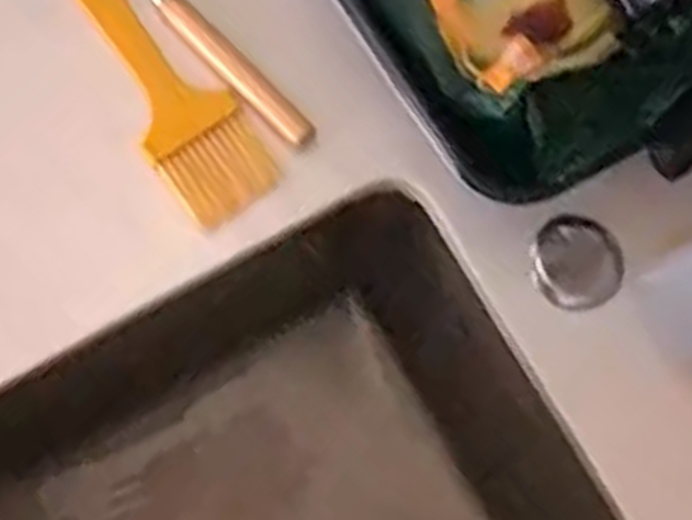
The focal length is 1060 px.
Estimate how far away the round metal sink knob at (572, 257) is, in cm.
41.9
